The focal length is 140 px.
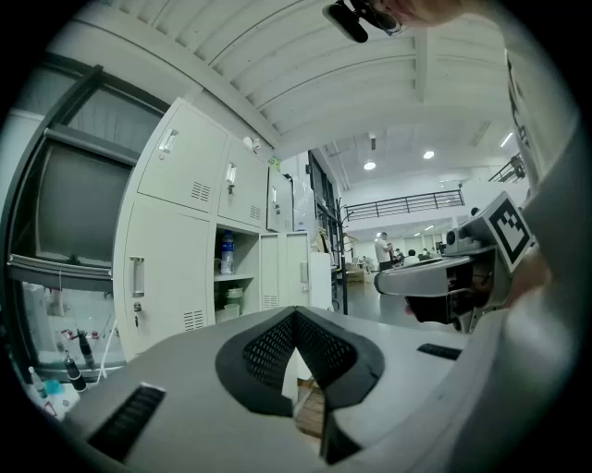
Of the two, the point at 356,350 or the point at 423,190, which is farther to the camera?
the point at 423,190

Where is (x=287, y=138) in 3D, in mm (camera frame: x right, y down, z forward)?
(-124, -1320, 1624)

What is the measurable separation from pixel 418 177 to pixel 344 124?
18.906 feet

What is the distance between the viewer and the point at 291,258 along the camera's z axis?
675 millimetres

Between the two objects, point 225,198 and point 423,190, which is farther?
point 423,190

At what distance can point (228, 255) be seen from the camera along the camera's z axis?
0.661m

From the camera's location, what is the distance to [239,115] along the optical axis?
1152 mm

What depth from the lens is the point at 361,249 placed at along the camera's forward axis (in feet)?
17.228

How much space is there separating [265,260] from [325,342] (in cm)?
65.2

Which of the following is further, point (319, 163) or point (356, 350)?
point (319, 163)

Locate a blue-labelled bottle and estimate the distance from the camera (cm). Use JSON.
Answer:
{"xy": [228, 254], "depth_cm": 66.3}

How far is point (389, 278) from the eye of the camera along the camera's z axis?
0.376ft

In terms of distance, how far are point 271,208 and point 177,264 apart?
54.9 cm

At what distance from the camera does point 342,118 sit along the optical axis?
1247 mm

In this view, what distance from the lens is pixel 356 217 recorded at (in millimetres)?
5842

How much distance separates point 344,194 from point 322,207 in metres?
2.379

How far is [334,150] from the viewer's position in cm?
425.3

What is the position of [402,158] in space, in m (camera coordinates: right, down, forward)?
(3.907, -2.913, 4.006)
